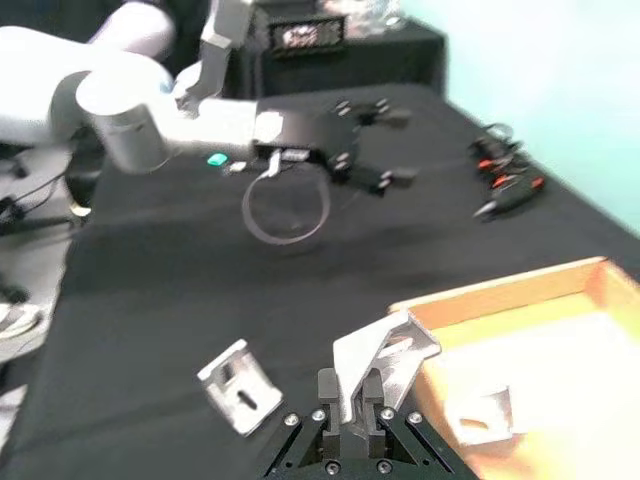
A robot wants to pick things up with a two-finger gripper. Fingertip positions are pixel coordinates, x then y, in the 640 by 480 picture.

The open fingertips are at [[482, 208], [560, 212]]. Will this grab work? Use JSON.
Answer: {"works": false, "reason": "slips"}

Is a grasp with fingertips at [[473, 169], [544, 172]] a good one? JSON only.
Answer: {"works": true}

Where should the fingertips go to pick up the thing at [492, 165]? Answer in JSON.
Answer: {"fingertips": [[473, 168], [544, 171]]}

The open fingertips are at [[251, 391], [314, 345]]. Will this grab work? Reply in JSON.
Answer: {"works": false, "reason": "slips"}

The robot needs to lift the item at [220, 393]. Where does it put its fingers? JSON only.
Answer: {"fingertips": [[203, 421], [273, 369]]}

